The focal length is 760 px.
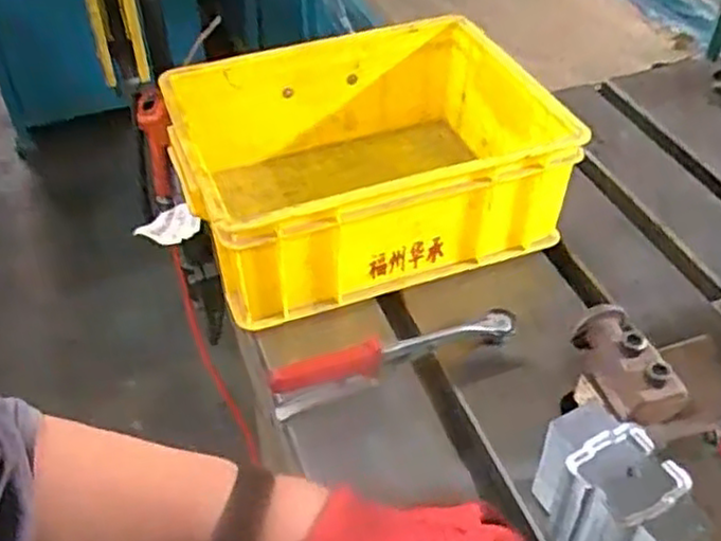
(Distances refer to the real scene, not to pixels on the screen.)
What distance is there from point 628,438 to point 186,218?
17.61 inches

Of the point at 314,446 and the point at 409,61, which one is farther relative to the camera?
the point at 409,61

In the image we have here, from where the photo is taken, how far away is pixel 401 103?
0.88m

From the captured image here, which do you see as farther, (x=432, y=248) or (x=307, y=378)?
(x=432, y=248)

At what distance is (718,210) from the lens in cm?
83.7

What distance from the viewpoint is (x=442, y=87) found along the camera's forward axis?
2.877 feet

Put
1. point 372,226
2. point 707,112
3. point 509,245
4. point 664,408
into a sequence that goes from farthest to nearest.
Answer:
point 707,112 → point 509,245 → point 372,226 → point 664,408

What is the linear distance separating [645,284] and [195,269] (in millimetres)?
495

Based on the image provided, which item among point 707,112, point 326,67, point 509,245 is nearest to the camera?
point 509,245

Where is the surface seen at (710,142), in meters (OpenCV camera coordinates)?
(0.423, -0.155, 0.944)

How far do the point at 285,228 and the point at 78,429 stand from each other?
0.24 meters

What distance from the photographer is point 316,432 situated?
0.60 metres

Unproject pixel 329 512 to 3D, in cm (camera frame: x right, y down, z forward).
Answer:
(-1.7, 13.5, 41.7)

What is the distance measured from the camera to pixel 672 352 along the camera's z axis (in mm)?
620

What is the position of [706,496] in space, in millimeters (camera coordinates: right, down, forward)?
(238, 155, 529)

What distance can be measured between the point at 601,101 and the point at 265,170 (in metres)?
0.41

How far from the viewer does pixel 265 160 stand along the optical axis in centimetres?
87.3

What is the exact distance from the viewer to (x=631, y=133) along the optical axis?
2.926 ft

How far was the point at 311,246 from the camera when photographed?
2.082 ft

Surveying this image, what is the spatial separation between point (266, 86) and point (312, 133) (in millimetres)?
78

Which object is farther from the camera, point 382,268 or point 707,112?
point 707,112

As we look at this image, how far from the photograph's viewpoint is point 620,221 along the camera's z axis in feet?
2.66

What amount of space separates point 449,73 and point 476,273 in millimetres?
267
